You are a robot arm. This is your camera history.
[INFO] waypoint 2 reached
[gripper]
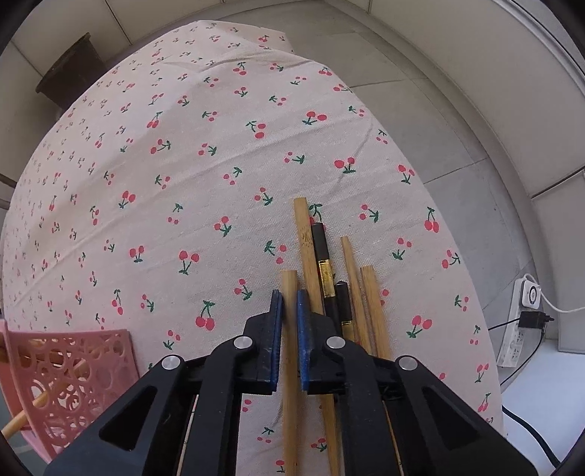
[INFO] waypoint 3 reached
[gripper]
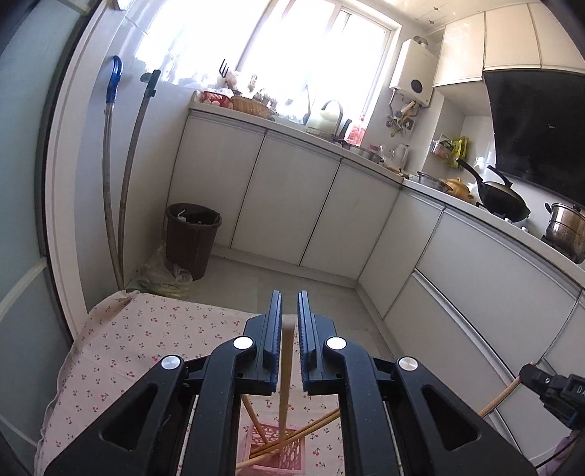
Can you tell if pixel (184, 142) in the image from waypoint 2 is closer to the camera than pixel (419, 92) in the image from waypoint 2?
Yes.
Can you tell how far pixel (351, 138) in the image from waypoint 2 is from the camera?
~143 millimetres.
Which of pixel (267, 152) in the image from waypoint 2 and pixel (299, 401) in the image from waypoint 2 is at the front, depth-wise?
Pixel (299, 401) in the image from waypoint 2.
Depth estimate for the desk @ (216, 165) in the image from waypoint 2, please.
~141 millimetres.
